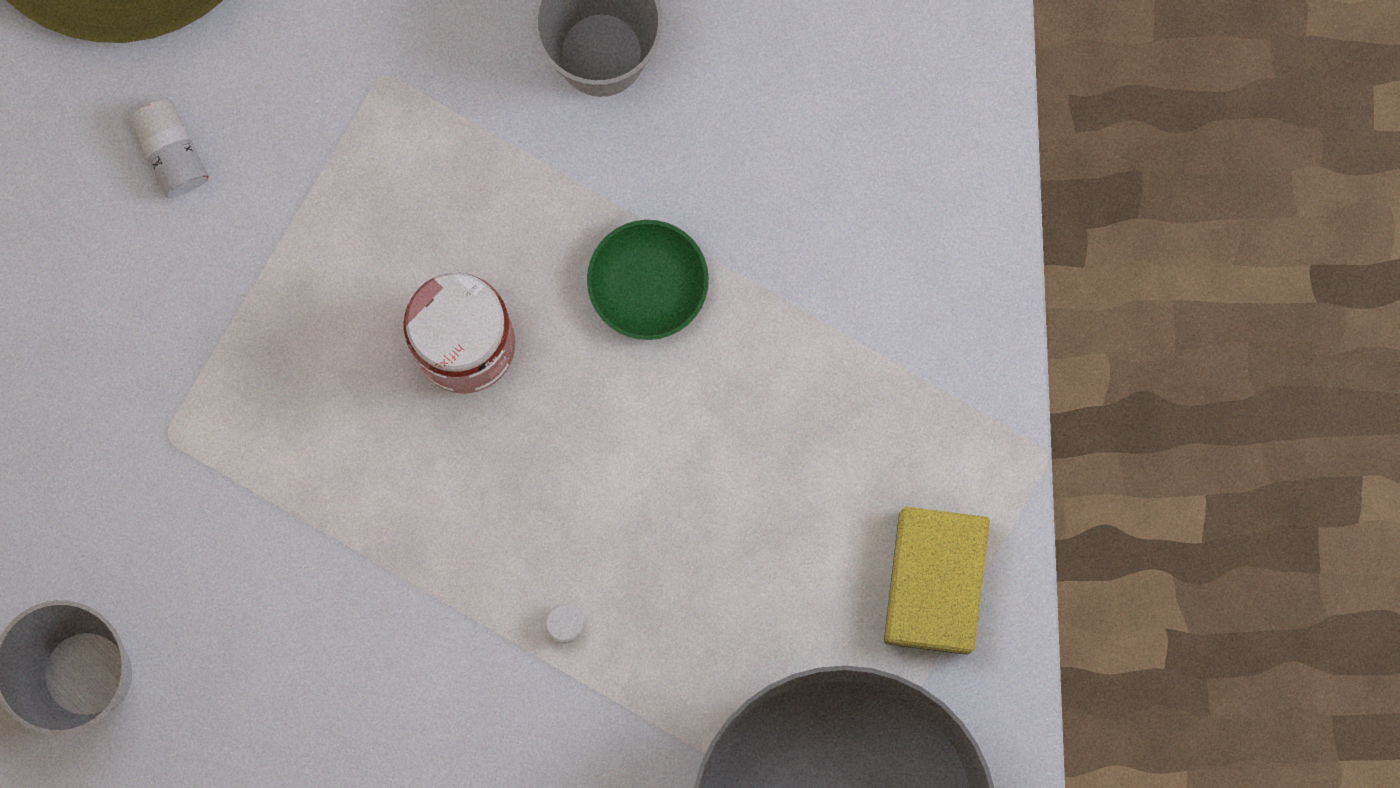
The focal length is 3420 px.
[request] distance from camera to pixel column 548, row 42?
[a] 234 cm
[b] 96 cm
[c] 150 cm
[reply] [a] 234 cm
[request] What's the range from the camera to the bowl at column 647, row 279?
[a] 237 cm
[b] 168 cm
[reply] [a] 237 cm
[request] What's the distance from my viewpoint to the cup at column 62, row 667?
[a] 234 cm
[b] 493 cm
[c] 1038 cm
[reply] [a] 234 cm
[request] Give me the range from the camera to the battery at column 168, row 148.
[a] 130 cm
[b] 236 cm
[reply] [b] 236 cm
[request] Is pixel column 619, row 6 at a shallower depth than pixel column 1166, row 136?
[a] No
[b] Yes
[reply] [b] Yes
